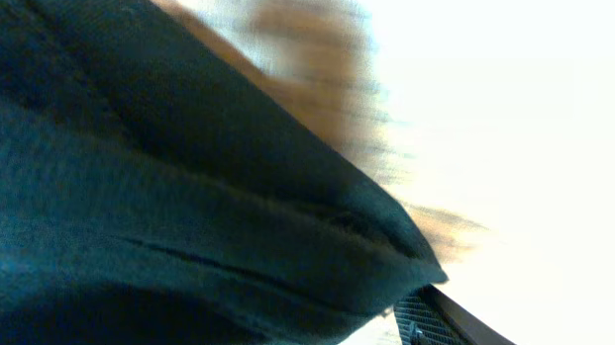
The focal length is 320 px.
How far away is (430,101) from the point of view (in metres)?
0.085

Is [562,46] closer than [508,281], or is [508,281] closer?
[562,46]

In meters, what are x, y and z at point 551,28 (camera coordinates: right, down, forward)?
(0.060, -0.036, 0.079)

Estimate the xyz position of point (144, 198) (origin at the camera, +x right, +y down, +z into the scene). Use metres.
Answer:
(-0.041, 0.006, 0.080)

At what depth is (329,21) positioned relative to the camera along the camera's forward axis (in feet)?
0.257

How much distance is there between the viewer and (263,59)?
8.1 cm

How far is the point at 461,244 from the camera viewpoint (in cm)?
10.0

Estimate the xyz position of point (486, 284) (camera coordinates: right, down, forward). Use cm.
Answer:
(5.9, 3.7, 10.5)

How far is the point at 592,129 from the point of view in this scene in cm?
8.7

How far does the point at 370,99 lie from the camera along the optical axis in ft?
0.278

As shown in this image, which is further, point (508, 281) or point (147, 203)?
point (508, 281)

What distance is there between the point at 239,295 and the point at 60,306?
0.050m

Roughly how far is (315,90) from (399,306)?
0.066 m

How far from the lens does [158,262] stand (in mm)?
85

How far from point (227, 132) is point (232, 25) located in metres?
0.027

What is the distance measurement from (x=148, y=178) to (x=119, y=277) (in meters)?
0.030

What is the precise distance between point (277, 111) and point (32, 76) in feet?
0.192

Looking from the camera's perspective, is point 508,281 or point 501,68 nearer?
point 501,68

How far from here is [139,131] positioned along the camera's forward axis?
0.082 metres

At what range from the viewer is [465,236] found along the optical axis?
9.9 cm
